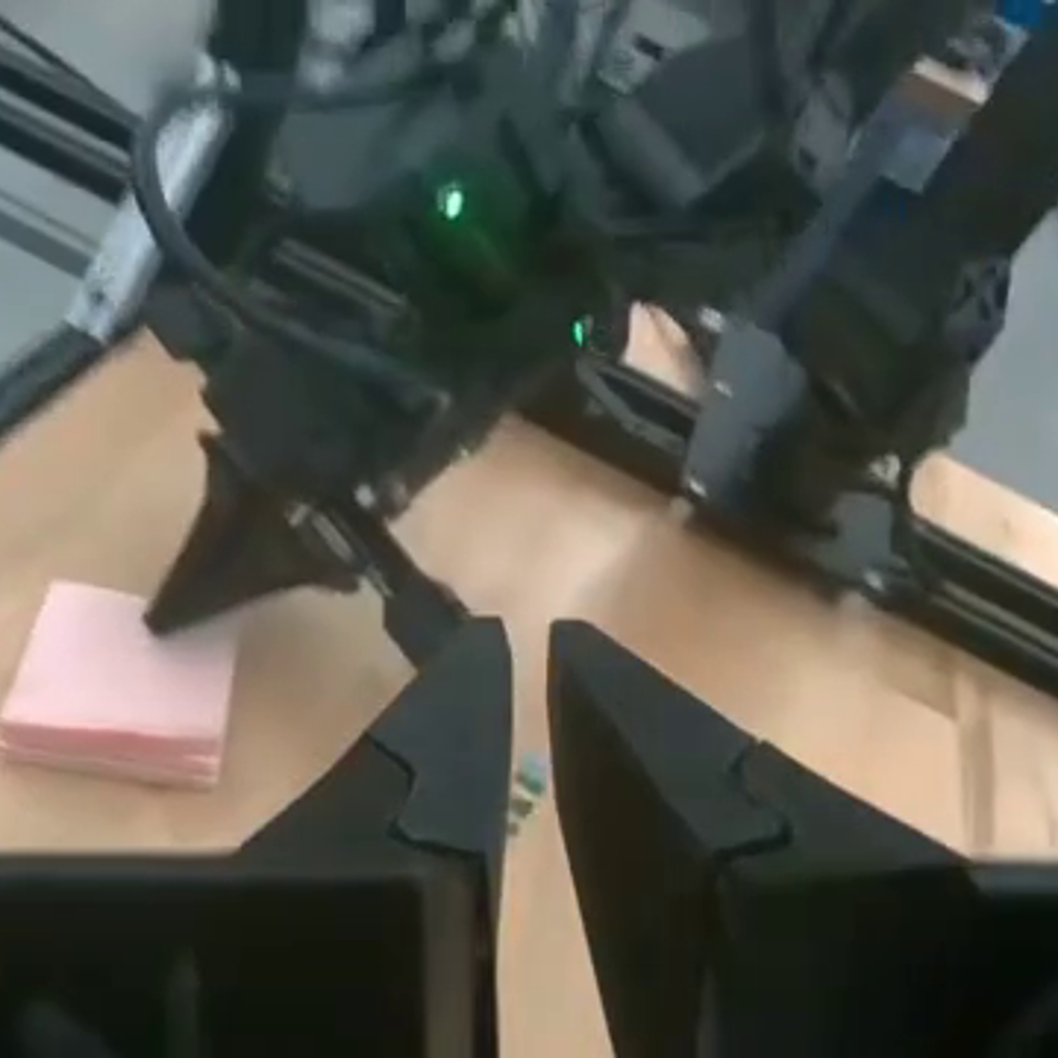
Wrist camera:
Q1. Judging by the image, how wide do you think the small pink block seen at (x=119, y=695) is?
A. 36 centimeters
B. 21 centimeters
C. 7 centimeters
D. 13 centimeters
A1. C

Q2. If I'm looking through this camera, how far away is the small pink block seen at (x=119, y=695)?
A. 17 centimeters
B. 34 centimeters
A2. B

